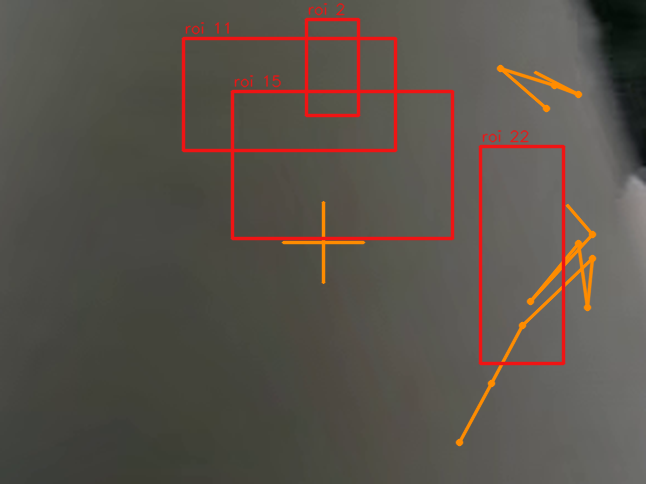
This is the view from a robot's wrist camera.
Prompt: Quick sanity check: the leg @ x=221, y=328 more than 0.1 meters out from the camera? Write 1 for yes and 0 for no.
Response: 0

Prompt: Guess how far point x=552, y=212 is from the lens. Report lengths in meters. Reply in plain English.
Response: I'd say 0.060 meters.

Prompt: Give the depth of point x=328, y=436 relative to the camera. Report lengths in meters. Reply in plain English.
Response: It's 0.049 meters away.

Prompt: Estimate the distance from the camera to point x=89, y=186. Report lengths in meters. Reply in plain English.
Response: About 0.058 meters from the camera.

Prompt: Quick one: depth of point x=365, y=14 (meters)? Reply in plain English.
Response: The depth is 0.066 meters.

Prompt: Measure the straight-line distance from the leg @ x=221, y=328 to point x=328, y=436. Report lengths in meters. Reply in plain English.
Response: About 0.009 meters.

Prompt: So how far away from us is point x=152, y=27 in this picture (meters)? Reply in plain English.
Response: Close to 0.064 meters.

